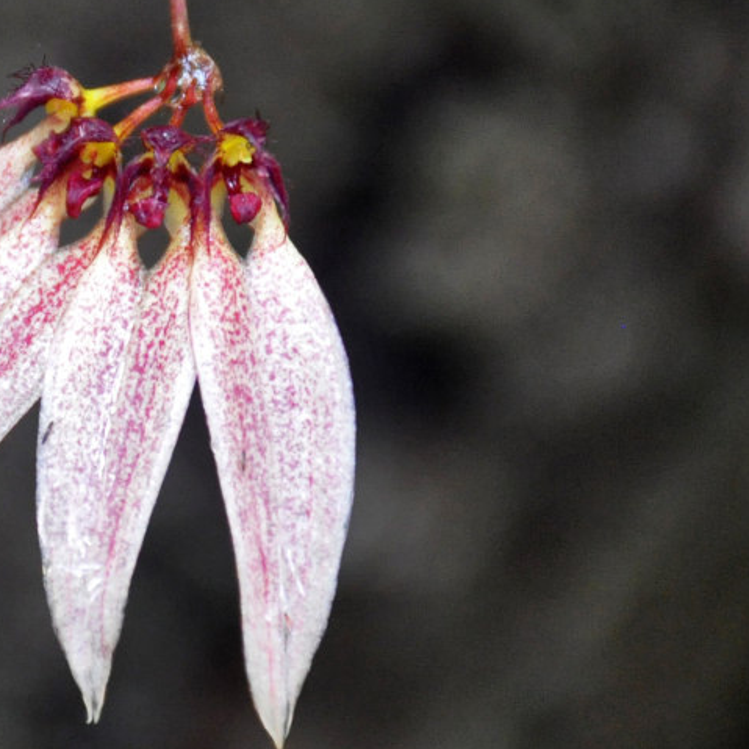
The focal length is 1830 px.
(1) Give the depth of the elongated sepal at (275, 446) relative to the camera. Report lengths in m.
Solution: 0.072 m.
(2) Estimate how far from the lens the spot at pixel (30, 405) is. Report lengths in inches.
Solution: Roughly 3.0 in.
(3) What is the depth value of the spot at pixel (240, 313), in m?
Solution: Looks like 0.075 m.
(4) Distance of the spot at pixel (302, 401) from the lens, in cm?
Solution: Maybe 7.3 cm.
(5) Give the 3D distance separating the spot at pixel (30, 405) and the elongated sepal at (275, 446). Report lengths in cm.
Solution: It's about 1.0 cm.
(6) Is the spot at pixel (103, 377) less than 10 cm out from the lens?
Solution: Yes.
